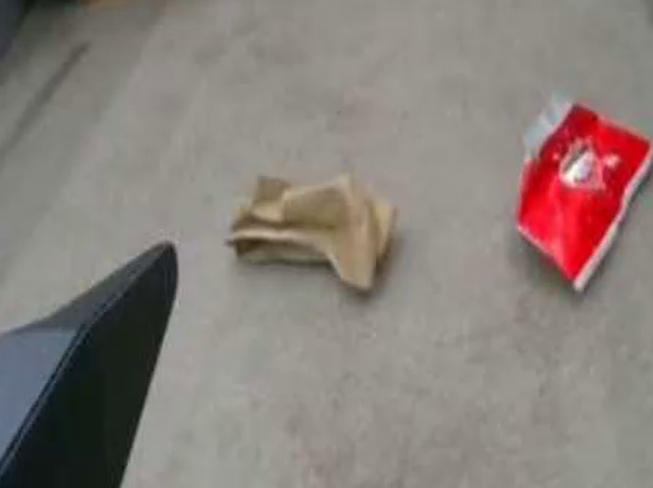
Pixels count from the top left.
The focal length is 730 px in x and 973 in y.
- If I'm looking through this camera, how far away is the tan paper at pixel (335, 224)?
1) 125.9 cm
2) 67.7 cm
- 2
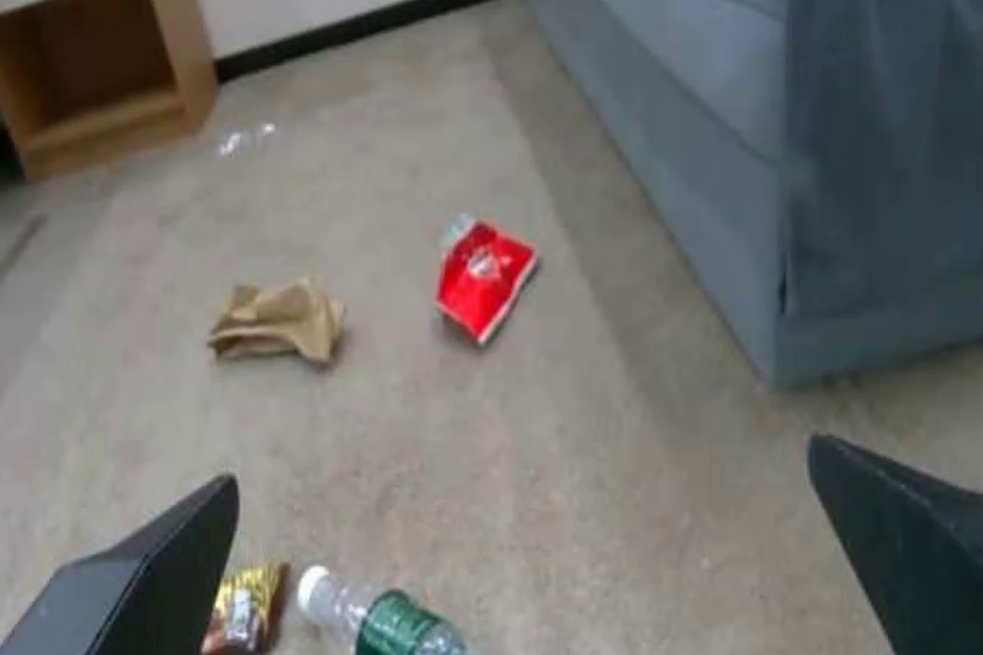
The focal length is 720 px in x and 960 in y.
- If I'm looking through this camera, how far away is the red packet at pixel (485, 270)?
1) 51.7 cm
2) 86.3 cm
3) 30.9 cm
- 2
